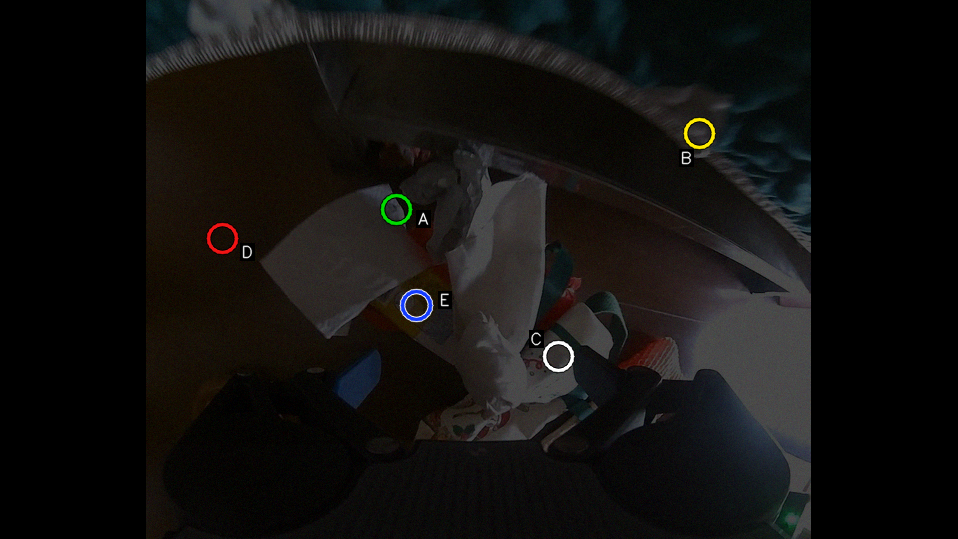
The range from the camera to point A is 24.1cm.
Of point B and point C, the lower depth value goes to point B.
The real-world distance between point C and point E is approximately 10.1cm.
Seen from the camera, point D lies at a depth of 23.3cm.
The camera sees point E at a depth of 21.9cm.
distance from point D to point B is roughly 34.9cm
